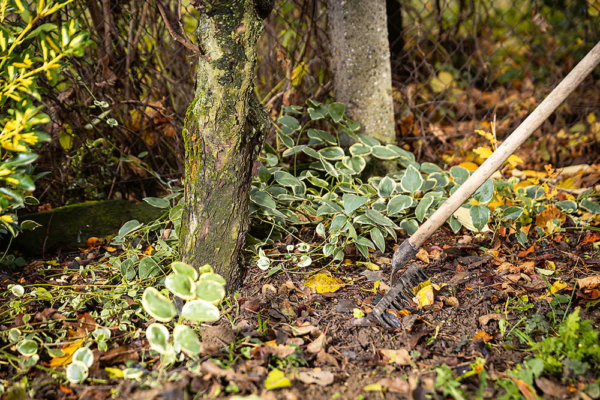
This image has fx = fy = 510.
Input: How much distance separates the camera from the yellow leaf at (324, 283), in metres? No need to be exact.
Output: 1.08 m
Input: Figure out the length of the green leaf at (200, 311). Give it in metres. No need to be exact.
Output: 0.06 m
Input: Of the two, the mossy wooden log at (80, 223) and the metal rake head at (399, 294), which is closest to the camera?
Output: the metal rake head
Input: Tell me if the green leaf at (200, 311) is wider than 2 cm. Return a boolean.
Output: true
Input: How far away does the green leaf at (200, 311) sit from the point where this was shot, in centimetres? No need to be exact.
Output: 83 cm
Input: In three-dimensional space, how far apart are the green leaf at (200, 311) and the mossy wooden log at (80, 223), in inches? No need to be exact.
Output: 24 in
